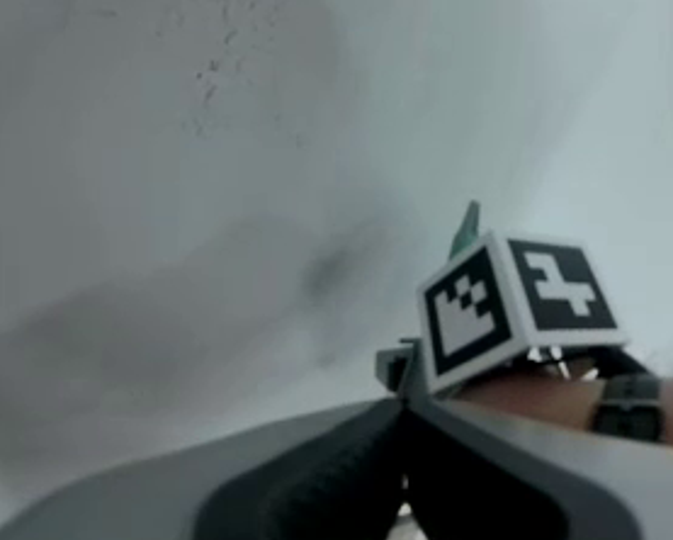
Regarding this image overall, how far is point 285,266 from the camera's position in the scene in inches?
10.52

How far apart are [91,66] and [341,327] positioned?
10.21 inches

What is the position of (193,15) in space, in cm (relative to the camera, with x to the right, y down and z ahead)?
(-7.8, -12.8, 15.9)

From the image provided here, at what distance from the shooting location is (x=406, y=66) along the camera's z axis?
8.20 inches

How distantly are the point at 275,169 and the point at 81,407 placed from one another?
0.854ft

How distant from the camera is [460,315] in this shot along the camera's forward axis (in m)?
0.167

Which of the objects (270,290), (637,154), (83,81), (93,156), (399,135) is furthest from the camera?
(637,154)

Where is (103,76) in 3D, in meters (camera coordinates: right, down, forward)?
(-0.125, -0.096, 0.162)

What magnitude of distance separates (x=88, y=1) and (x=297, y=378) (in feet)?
1.039

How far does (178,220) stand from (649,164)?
512 millimetres

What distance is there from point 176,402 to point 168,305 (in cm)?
10.7

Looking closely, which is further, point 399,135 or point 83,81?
point 399,135

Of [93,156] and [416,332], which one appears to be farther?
[416,332]

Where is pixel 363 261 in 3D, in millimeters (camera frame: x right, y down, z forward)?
(21, -7, 288)

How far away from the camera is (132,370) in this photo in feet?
0.904

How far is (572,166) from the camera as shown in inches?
12.06

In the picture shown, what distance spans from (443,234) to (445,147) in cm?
7.9

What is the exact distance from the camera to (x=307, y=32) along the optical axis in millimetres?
180

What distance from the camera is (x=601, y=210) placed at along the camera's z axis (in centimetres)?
36.3

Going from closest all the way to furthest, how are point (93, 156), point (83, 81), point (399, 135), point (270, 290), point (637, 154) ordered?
point (83, 81), point (93, 156), point (399, 135), point (270, 290), point (637, 154)

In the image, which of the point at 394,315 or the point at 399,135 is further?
the point at 394,315

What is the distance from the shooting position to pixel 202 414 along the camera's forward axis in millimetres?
327

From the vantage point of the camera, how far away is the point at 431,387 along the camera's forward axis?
0.567 ft
